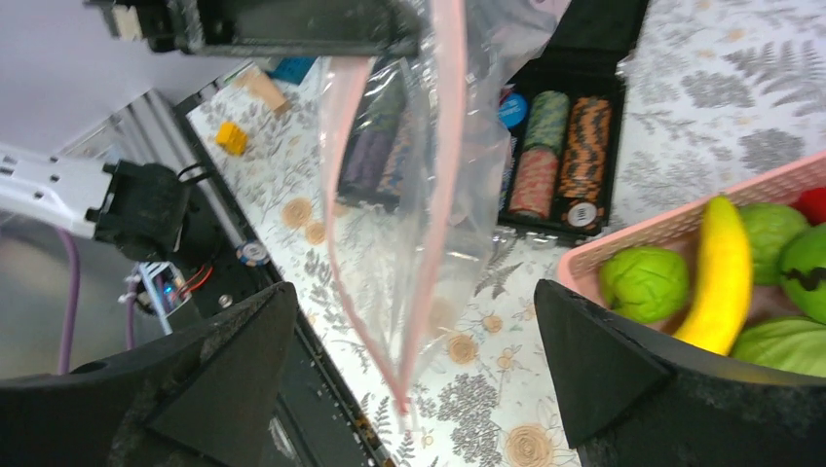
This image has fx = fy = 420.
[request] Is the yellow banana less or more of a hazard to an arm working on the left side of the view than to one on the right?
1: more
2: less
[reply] 2
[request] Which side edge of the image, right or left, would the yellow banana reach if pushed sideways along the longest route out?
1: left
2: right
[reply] 1
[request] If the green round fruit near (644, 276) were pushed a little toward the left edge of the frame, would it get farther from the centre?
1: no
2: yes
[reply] 1
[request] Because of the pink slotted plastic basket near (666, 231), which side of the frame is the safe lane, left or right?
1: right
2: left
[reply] 2
